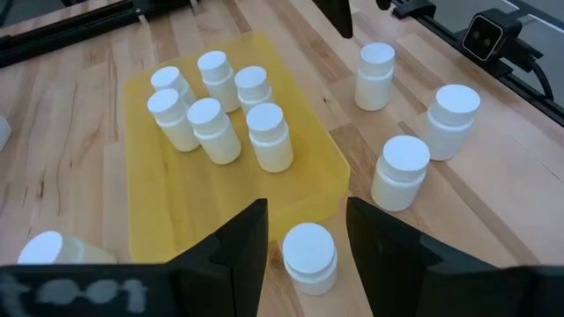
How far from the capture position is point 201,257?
0.205 feet

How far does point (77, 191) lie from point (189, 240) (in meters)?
0.173

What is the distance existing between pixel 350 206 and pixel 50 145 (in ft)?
1.532

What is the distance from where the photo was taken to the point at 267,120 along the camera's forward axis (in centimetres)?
26.4

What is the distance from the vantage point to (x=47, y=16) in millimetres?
653

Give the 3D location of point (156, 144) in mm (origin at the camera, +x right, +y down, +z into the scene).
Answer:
(-161, -21, 360)

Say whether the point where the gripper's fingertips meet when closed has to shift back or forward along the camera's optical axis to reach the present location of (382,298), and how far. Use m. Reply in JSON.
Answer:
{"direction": "back", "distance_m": 0.033}

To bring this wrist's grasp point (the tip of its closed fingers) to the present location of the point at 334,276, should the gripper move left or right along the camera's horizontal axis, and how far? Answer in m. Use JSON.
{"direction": "right", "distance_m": 0.030}

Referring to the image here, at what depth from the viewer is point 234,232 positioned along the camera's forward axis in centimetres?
7.6

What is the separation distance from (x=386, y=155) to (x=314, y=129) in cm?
7.3

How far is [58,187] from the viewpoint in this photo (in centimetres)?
35.3

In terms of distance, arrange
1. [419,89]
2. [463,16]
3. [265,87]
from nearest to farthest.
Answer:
[265,87] → [419,89] → [463,16]

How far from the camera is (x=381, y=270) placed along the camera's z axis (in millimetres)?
76

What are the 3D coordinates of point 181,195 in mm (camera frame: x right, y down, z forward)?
(-115, 38, 319)

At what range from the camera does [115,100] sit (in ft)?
1.437

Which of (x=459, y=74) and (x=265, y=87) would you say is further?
(x=459, y=74)

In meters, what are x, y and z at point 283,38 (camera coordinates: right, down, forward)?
(-0.001, -0.201, 0.463)

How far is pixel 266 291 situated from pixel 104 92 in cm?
40.9

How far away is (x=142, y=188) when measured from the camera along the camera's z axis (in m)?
0.276

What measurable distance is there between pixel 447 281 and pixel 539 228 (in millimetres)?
274

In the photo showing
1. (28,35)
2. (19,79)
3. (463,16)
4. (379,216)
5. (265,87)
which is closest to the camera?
(379,216)

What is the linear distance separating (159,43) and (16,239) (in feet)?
1.209

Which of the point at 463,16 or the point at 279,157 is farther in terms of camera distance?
the point at 463,16

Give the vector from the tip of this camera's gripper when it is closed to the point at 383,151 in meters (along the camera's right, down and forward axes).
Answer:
(0.070, -0.027, 0.120)

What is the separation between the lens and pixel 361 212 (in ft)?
0.292

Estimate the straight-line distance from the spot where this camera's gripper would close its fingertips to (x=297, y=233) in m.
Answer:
0.097

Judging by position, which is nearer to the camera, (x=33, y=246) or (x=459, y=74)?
(x=33, y=246)
